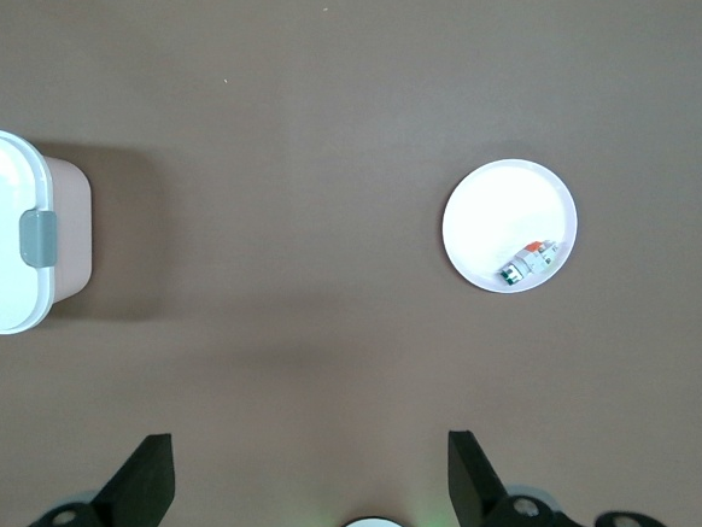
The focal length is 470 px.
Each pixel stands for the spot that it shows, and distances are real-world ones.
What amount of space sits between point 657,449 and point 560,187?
0.428 meters

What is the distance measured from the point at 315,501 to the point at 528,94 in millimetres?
683

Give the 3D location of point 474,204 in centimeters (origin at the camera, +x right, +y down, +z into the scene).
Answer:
(17.3, -8.3, 65.9)

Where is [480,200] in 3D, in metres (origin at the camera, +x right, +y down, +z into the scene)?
(0.181, -0.088, 0.658)

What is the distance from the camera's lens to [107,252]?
683 millimetres

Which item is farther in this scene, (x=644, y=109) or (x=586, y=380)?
(x=586, y=380)

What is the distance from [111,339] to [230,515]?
339 mm

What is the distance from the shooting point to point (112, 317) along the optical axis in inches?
27.39

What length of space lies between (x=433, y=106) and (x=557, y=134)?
0.577ft

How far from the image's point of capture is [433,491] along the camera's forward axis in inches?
28.44

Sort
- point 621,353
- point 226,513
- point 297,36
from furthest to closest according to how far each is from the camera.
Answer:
1. point 226,513
2. point 621,353
3. point 297,36

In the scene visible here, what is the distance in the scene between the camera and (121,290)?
0.690 meters

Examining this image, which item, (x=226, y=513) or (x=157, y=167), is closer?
(x=157, y=167)

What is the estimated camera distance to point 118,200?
67.3 cm

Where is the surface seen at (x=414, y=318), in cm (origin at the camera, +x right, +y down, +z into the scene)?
(9.3, 8.2, 68.7)

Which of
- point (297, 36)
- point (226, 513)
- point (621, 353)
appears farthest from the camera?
point (226, 513)

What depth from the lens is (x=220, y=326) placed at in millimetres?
694

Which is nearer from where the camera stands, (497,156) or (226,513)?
(497,156)

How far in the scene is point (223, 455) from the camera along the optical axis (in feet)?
2.366

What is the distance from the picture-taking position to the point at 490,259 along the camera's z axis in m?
0.669

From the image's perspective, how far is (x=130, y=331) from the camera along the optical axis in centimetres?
69.8

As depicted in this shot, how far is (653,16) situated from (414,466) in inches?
28.18

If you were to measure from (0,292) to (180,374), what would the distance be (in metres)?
0.265
